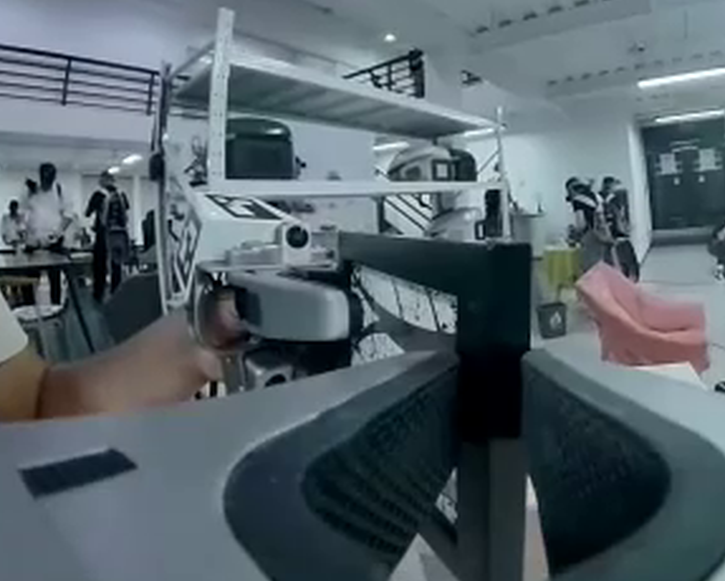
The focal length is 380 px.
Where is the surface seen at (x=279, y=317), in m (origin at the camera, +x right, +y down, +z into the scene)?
(-0.053, 0.017, 0.259)

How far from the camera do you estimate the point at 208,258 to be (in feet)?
1.036

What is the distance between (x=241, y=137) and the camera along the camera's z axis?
1.399 m

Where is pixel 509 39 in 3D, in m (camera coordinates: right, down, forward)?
(1.228, -2.240, 2.744)

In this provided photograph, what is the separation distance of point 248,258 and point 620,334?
204.5 centimetres

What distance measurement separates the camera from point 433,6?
8.283ft

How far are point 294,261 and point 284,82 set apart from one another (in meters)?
1.339

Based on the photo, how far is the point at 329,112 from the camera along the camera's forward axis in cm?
189.4

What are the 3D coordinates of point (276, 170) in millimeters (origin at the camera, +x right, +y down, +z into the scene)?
(-359, -459, 1529)

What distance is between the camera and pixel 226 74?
1.180m

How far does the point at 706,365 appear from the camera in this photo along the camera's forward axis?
148.8 cm

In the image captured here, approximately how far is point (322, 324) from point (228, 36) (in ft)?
4.358

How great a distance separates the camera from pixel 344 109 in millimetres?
1828

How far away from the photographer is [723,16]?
1.803 metres

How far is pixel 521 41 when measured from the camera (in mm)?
2671
